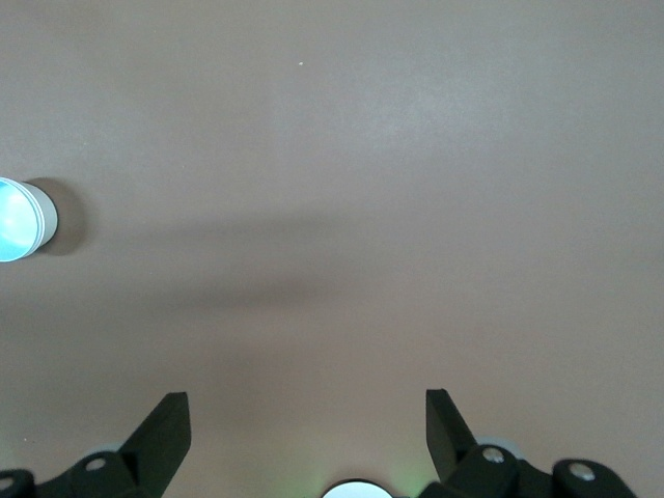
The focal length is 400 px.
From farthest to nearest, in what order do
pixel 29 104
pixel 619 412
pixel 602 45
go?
pixel 619 412 → pixel 29 104 → pixel 602 45

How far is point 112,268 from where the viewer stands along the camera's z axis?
24.81 inches

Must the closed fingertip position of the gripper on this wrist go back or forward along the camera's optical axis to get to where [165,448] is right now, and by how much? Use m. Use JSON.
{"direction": "back", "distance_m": 0.035}

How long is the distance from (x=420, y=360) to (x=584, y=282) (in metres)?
0.275

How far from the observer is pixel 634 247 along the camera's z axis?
588mm

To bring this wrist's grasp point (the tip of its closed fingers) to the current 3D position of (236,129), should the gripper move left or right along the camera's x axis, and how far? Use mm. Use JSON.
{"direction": "left", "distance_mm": 131}

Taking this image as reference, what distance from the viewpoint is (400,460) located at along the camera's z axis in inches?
26.77

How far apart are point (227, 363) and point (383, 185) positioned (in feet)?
1.244

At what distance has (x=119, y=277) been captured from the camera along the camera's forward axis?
2.076 ft

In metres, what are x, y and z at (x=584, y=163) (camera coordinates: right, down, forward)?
(0.356, -0.124, 0.566)

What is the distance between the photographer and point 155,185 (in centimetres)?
60.0

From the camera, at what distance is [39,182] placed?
0.607 metres

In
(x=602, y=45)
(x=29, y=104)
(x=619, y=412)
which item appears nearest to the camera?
(x=602, y=45)

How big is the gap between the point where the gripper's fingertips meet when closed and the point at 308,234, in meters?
0.451

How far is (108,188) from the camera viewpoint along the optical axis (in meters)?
0.604

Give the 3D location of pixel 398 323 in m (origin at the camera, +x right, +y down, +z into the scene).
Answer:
(0.101, 0.114, 0.629)

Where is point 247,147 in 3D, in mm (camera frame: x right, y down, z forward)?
(-127, -149, 583)

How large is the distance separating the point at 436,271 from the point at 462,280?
42 mm

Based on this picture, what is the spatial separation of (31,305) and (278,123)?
1.642ft

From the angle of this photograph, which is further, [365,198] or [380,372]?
[380,372]

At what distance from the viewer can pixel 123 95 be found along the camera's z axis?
0.575m

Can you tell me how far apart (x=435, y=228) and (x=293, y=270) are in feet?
0.732

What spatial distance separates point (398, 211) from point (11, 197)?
1.880 feet

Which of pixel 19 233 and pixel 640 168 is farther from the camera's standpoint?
pixel 19 233

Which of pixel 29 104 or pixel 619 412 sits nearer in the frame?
pixel 29 104

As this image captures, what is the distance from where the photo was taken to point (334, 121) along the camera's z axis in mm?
569

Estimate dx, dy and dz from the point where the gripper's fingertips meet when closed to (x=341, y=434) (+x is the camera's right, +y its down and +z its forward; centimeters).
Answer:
(2.3, 25.0, 51.1)
